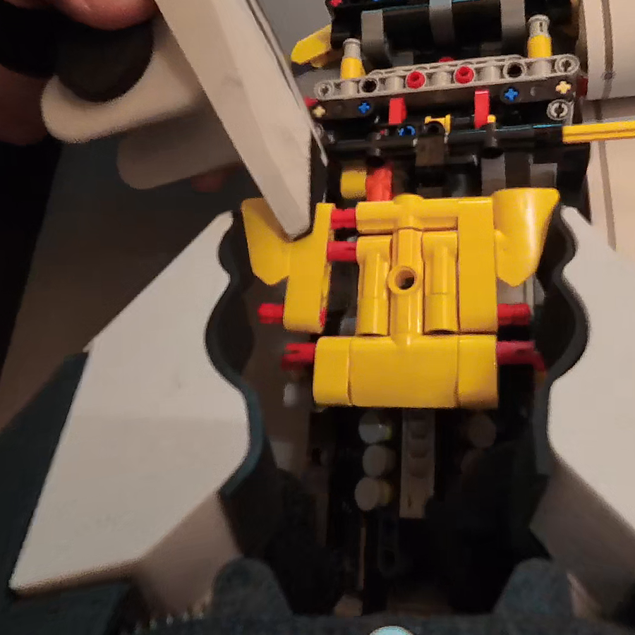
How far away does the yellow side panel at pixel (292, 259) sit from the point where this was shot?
14 cm
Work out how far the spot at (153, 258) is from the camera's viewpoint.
23 cm
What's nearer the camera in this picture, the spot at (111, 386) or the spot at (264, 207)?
the spot at (111, 386)
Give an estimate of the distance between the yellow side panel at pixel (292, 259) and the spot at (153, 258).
11 cm
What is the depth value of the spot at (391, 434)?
15 cm
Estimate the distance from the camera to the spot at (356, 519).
15 cm
